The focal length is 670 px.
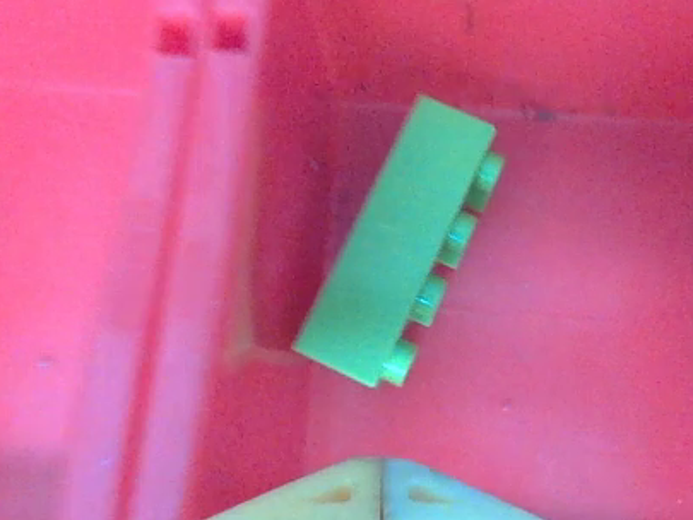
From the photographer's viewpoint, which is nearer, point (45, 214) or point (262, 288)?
point (262, 288)

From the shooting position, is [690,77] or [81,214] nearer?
[690,77]

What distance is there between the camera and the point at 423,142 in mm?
144

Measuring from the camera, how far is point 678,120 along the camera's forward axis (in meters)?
0.167

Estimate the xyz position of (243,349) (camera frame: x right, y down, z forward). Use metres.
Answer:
(-0.018, 0.016, 0.121)

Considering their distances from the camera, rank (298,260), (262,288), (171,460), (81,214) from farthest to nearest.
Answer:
(81,214) > (298,260) > (262,288) > (171,460)

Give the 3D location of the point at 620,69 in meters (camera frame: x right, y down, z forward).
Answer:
(0.063, -0.044, 0.151)

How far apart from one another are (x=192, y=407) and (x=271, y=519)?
37mm

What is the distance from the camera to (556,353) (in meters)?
0.163

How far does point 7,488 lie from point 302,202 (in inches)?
4.27

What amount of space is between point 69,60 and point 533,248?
130 millimetres

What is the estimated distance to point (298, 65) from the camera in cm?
13.9

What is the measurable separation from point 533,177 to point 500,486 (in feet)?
0.252

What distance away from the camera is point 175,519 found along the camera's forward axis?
0.105m

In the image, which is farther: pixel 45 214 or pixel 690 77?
pixel 45 214

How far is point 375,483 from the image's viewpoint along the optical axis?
0.083 m

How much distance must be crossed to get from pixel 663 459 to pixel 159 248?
12.4 centimetres

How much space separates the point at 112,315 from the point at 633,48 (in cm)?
12.0

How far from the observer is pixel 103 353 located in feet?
0.364

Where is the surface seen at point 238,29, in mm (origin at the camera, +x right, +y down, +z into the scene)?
(-19, -40, 117)

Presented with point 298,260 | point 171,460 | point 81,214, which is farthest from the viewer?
point 81,214

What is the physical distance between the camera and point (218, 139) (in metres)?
0.113

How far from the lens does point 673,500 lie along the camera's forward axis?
0.154 metres
